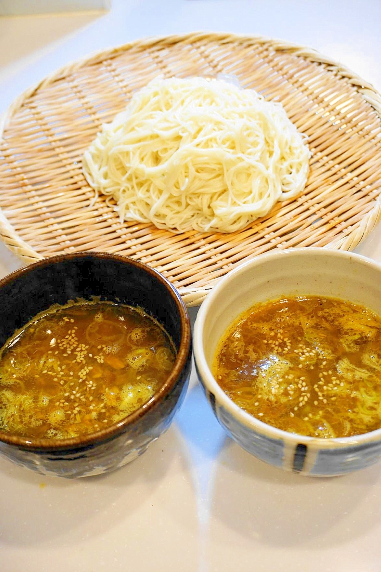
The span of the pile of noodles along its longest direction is 0.18 m.
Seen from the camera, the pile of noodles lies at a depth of 0.58 m.
